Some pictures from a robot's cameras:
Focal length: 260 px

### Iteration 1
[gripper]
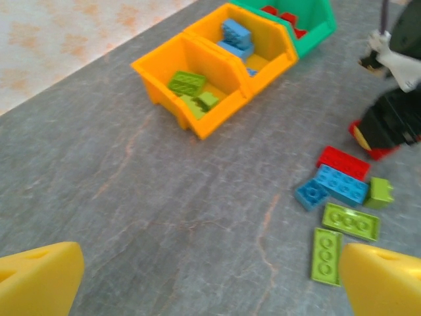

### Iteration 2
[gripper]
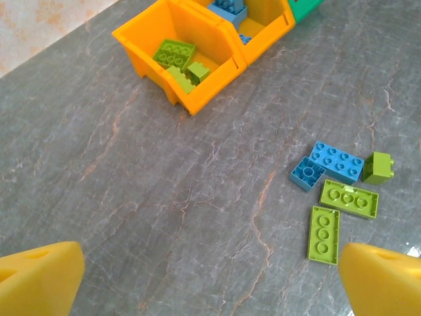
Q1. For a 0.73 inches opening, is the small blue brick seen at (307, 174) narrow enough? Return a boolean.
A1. false

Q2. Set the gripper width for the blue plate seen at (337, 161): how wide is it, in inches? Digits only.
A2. 1.4

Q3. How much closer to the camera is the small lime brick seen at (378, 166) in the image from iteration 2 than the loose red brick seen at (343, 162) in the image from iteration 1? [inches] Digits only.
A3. 2.3

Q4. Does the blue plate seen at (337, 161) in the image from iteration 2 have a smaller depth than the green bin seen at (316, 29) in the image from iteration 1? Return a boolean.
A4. true

